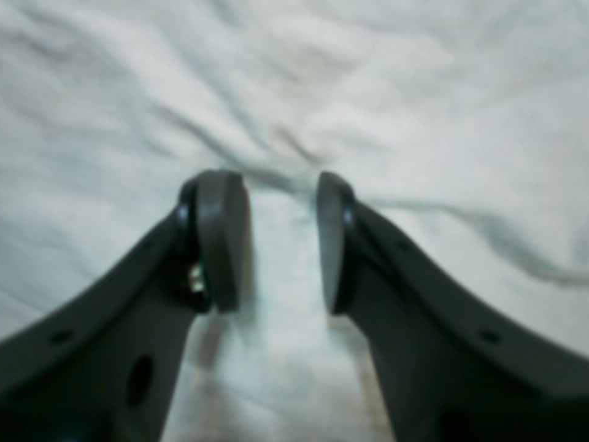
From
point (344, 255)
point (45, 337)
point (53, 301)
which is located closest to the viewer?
point (45, 337)

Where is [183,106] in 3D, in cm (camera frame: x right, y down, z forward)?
(-4.0, -4.1, 12.0)

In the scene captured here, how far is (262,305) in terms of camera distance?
129mm

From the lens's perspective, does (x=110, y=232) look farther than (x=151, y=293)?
Yes

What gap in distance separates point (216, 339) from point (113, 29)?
0.120 metres

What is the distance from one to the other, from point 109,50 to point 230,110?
4.7 cm

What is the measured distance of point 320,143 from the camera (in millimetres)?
122

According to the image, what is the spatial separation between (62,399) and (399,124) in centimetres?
12.2

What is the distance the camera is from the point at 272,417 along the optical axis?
0.139 m

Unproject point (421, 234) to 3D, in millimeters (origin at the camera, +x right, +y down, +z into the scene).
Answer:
(47, 5, 128)

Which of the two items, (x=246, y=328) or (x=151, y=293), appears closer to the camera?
(x=151, y=293)

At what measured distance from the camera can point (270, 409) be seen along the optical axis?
0.451ft

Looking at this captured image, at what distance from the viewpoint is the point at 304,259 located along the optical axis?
0.414 ft

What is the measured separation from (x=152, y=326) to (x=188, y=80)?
0.283 feet

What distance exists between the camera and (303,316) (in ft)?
0.424

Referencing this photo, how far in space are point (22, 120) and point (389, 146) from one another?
5.36 inches

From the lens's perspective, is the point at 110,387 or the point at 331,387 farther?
the point at 331,387

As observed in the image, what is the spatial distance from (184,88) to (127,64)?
21mm

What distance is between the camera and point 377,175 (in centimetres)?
12.5

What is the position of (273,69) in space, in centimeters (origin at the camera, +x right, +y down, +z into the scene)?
(-0.7, -5.4, 11.9)

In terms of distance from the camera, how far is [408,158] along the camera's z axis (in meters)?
0.124

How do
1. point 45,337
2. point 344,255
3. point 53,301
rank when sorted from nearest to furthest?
point 45,337 < point 344,255 < point 53,301

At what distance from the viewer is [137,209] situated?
126mm
